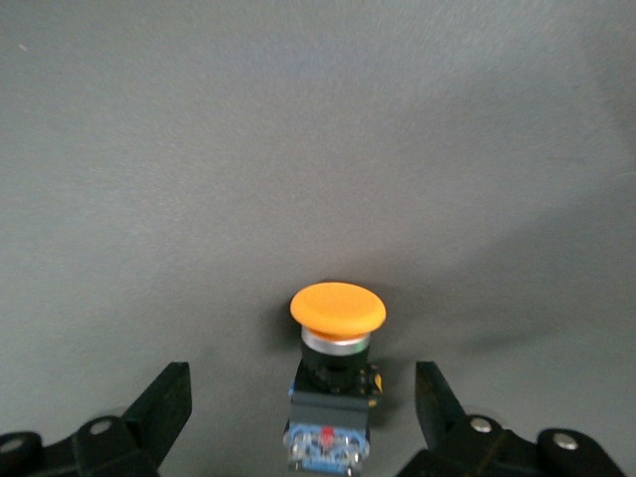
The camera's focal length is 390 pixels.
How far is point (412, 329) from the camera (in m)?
0.181
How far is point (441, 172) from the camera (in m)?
0.164
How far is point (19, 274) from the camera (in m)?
0.190
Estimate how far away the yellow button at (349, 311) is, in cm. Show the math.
Actual size ~ 3.8 cm
Edges: (291, 311), (385, 311)
Apparent size = 385 - 291 = 94 px
Depth = focal length * actual size / apparent size = 390 * 3.8 / 94 = 15.8 cm
